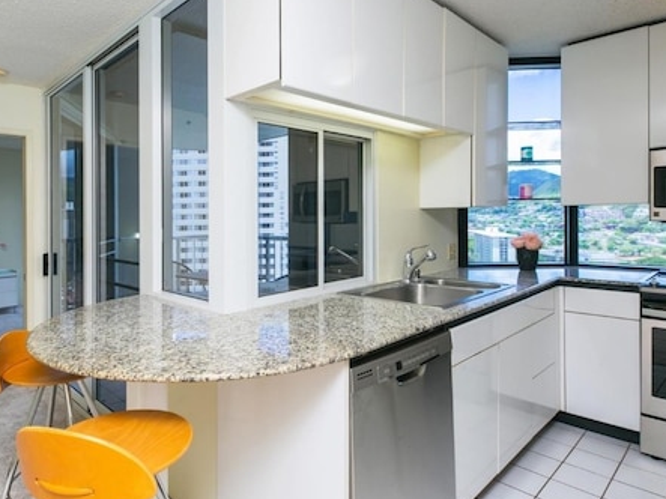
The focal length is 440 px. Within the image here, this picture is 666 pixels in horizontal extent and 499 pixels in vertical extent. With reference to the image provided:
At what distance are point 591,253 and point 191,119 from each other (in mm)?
2970

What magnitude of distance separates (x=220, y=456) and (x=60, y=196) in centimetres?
263

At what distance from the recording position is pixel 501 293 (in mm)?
2351

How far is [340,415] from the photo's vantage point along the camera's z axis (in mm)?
1425

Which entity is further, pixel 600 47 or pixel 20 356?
pixel 600 47

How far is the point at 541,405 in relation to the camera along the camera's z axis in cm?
277

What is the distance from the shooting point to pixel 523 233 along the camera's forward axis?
11.2 ft

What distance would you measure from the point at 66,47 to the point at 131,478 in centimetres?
273

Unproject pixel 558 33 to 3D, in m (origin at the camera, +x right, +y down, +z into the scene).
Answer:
(1.41, -1.38, 2.95)

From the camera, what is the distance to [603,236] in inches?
135

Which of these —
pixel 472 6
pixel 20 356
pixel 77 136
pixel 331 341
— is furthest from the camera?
pixel 77 136

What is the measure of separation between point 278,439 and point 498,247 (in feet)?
8.29

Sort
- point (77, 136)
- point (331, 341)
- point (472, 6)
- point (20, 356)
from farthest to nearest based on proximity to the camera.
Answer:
point (77, 136) > point (472, 6) > point (20, 356) > point (331, 341)

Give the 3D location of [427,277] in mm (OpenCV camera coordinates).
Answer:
(585, 171, 2940)

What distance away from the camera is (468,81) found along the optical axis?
2651mm

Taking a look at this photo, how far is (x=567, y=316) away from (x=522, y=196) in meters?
0.94

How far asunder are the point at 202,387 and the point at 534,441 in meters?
2.04

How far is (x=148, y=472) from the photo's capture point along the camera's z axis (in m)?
0.98

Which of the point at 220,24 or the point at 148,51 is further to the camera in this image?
the point at 148,51

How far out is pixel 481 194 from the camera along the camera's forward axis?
9.41 ft

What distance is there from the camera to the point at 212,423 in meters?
1.84

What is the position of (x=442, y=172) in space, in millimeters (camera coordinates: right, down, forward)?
(685, -503, 2930)

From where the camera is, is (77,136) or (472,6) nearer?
(472,6)
